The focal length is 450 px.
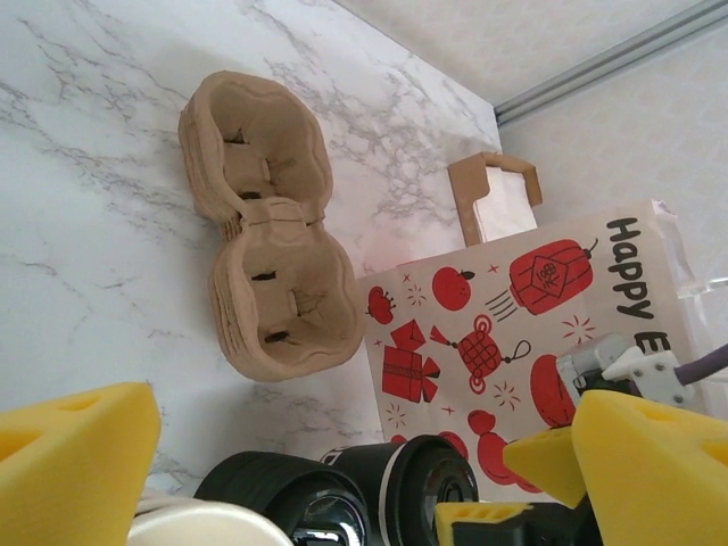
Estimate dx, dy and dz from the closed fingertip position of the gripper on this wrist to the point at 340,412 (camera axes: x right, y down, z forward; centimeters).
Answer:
(-2.1, 9.9, 30.9)

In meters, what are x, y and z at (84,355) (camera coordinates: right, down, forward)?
(-0.169, 0.051, 0.269)

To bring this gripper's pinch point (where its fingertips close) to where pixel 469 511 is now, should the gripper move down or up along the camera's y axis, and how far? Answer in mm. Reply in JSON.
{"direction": "down", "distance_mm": 93}

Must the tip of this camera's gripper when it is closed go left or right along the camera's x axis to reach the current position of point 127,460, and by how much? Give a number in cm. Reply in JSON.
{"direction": "left", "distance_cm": 4.6}

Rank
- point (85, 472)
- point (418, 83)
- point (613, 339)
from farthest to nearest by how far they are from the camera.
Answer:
point (418, 83) → point (613, 339) → point (85, 472)

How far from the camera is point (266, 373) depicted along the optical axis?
28.1cm

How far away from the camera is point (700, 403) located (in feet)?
0.889

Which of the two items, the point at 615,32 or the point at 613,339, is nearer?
the point at 613,339

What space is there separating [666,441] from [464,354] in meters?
0.309

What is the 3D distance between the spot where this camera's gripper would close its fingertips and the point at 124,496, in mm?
49

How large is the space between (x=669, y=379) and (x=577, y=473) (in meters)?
0.120

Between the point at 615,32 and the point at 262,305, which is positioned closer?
the point at 262,305

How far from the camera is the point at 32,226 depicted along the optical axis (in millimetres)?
264

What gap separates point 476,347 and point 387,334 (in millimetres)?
95

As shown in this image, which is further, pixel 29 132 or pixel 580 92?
pixel 580 92

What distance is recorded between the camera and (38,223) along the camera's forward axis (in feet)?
0.875

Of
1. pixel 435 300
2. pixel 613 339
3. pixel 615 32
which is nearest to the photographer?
pixel 613 339

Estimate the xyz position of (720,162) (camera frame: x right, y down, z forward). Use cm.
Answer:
(53.2, -16.2, 65.5)

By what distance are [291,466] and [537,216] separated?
2.349 feet

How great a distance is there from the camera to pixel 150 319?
0.991 feet

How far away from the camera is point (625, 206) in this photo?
0.288 metres

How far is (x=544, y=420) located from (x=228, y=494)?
227 millimetres

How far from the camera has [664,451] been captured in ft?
0.220

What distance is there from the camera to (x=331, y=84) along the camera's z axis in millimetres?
498

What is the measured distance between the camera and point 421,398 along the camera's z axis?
16.01 inches

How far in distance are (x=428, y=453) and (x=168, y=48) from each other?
1.215 ft

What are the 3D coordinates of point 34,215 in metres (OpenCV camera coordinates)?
(-0.198, -0.034, 0.266)
